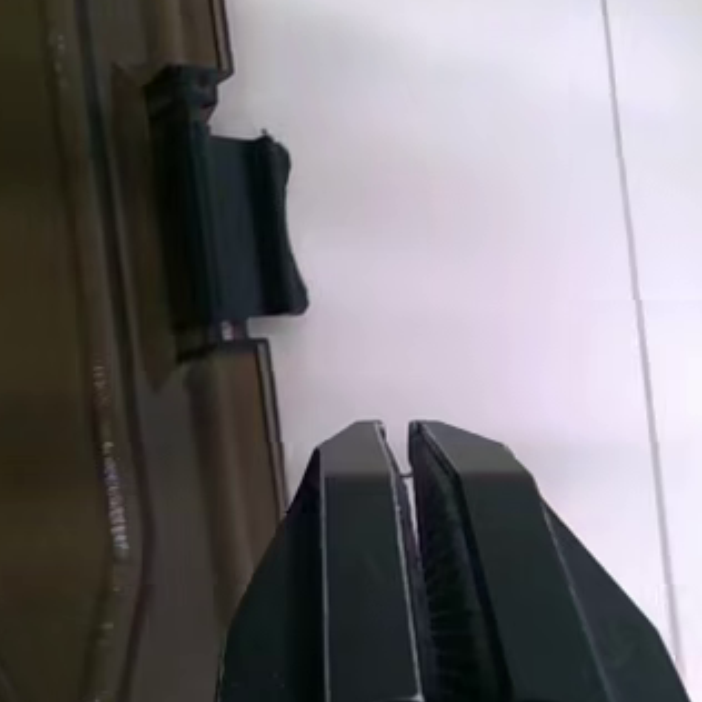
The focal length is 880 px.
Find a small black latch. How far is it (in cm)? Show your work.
Pixel: (232, 272)
Edge pixels: (209, 69), (241, 320)
Size in the image = sqrt((241 - 209)^2 + (320 - 69)^2) = 253 px
True size: about 5.1 cm
Depth = focal length * true size / size in the image = 880 * 5.1 / 253 = 17.7 cm
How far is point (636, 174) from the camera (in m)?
0.272
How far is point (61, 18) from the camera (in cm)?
16.2
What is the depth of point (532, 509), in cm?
7.4
